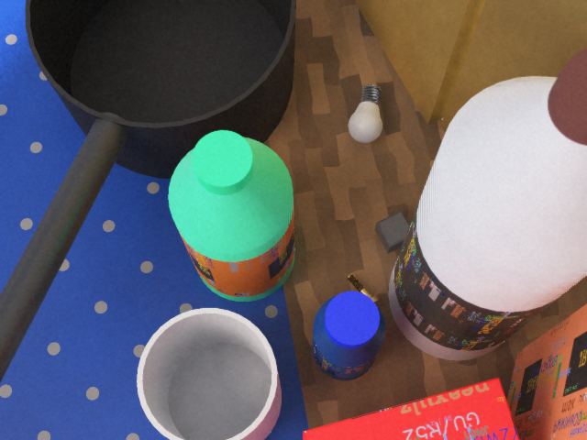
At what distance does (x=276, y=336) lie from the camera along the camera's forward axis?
0.586 metres

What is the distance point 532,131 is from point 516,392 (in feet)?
0.877

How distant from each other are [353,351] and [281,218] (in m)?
0.087

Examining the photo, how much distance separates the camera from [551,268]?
355mm

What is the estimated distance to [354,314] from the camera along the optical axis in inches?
19.08

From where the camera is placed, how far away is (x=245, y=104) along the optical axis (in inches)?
21.30

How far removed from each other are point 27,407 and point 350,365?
21.8 centimetres

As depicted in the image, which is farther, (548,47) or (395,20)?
(395,20)

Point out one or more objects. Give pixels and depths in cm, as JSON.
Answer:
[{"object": "block", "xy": [393, 231], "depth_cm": 58.5}, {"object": "bottle", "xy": [235, 214], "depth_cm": 46.0}]

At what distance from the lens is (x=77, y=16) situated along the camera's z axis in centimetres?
63.3

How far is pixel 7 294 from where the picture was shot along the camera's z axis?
47.5 cm

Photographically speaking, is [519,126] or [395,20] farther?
[395,20]

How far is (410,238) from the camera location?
1.540ft

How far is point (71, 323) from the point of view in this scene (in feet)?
1.936

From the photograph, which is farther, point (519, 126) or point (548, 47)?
point (548, 47)

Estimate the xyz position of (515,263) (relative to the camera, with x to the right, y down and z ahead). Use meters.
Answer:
(0.089, 0.018, 0.357)

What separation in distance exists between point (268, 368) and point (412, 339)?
3.76 inches

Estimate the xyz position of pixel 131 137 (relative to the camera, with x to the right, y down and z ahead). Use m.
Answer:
(-0.101, -0.051, 0.549)
